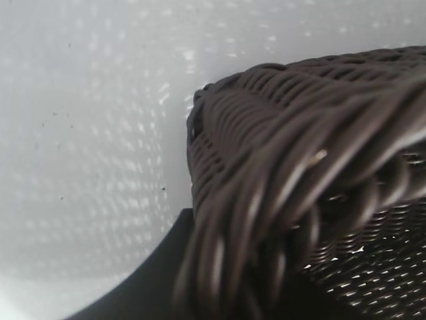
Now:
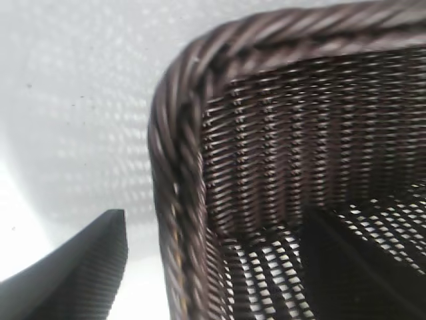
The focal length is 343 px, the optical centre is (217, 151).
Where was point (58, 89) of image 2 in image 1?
[20, 113]
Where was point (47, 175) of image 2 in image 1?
[10, 224]
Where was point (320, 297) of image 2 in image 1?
on the gripper
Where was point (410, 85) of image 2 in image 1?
out of view
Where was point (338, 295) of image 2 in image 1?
on the gripper
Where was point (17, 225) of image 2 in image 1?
out of view
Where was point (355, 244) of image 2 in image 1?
on the gripper
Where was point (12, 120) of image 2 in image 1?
out of view
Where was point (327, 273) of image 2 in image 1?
on the gripper
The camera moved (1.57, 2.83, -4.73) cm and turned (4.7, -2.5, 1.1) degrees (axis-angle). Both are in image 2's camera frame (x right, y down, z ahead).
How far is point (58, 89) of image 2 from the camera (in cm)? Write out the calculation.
Match in image 1: (20, 113)
Lens distortion: small
With the camera's turn undone = (20, 113) rotated by (-4.7, 2.5, -1.1) degrees = (40, 145)
Shift in y = 145 − 89 = 56 px
Pixels from centre = 145 − 151 = -6 px
Depth = (focal length × move down − pixels from centre × move ahead) / shift = (343 × 2.83 − (-6) × (-4.73)) / 56 = (970.69 − 28.38) / 56 = 942.31 / 56 = 16.8 cm
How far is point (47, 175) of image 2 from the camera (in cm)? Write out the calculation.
Match in image 1: (10, 224)
Lens distortion: small
With the camera's turn undone = (10, 224) rotated by (-4.7, 2.5, -1.1) degrees = (27, 256)
Shift in y = 256 − 175 = 81 px
Pixels from centre = 256 − 151 = 105 px
Depth = (focal length × move down − pixels from centre × move ahead) / shift = (343 × 2.83 − 105 × (-4.73)) / 81 = (970.69 − (-496.65)) / 81 = 1467.34 / 81 = 18.1 cm
